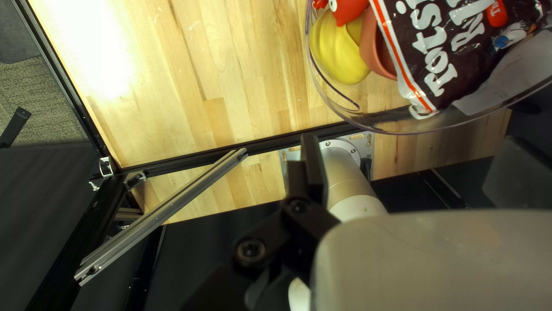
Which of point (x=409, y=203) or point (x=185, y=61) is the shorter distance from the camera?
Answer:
point (x=185, y=61)
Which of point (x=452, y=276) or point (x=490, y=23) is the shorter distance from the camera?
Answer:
point (x=452, y=276)
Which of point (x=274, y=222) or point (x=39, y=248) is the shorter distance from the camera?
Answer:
point (x=274, y=222)
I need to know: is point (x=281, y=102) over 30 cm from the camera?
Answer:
Yes.
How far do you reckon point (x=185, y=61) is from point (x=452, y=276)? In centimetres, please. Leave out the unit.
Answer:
47.9
